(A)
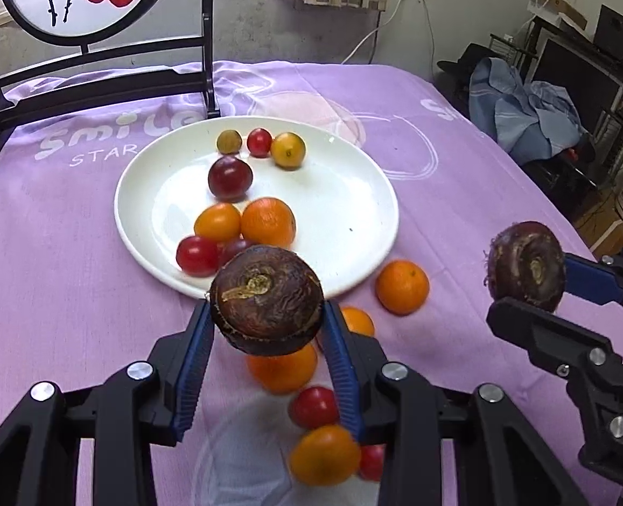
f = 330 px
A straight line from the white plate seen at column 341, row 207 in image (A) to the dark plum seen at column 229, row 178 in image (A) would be 11.1 centimetres long.
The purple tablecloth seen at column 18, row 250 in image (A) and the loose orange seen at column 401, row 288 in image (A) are 34.1 centimetres apart.
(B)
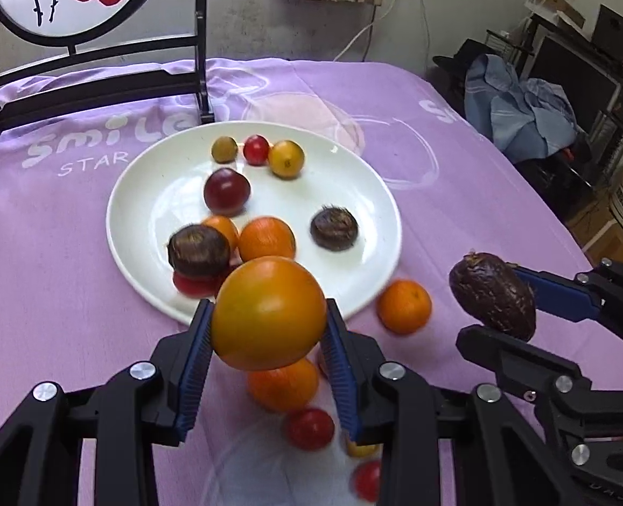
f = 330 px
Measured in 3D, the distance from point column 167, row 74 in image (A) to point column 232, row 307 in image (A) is 41.1 centimetres.
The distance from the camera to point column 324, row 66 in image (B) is 52.8 centimetres.
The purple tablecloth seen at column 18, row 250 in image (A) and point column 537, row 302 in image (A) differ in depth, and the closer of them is point column 537, row 302 in image (A).
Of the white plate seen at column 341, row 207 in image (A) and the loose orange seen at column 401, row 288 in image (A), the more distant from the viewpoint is the white plate.
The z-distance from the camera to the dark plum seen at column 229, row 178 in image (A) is 28.0 centimetres.
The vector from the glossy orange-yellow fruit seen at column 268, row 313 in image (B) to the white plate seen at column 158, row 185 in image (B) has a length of 24.9 centimetres.
